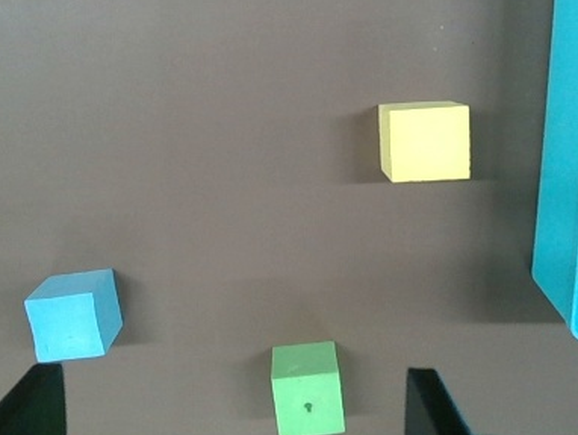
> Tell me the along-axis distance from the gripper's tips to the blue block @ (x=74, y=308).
329 millimeters.
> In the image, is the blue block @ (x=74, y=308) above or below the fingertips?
Above.
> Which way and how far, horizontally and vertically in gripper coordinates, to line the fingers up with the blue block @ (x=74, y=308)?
Left: 161 millimeters / down: 100 millimeters.
